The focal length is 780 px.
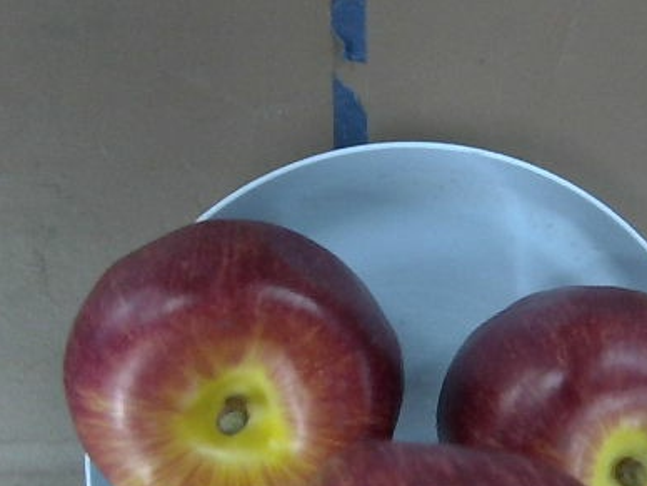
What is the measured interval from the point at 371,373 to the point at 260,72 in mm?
102

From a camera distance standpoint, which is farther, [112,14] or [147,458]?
[112,14]

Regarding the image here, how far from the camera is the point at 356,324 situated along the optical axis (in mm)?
169

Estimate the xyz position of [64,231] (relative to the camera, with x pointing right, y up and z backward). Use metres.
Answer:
(-0.076, 0.003, -0.237)

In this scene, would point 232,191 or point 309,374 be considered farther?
point 232,191

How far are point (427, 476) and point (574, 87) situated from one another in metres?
0.142

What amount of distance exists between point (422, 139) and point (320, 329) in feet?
0.279

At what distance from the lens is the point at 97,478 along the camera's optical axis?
222mm

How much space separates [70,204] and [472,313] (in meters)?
0.122

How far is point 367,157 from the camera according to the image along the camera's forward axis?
0.693ft

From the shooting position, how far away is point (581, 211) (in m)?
0.211

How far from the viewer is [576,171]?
22.6cm

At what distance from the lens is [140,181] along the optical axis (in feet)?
0.769

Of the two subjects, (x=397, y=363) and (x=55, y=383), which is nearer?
(x=397, y=363)

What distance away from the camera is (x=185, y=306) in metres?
0.166

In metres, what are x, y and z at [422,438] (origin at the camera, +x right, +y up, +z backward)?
(0.030, -0.059, -0.230)

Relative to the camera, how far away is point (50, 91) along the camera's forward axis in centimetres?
23.4

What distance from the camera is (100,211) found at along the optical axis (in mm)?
236

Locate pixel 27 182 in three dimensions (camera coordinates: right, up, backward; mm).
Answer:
(-85, 17, -236)

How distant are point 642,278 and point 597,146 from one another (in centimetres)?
4.2
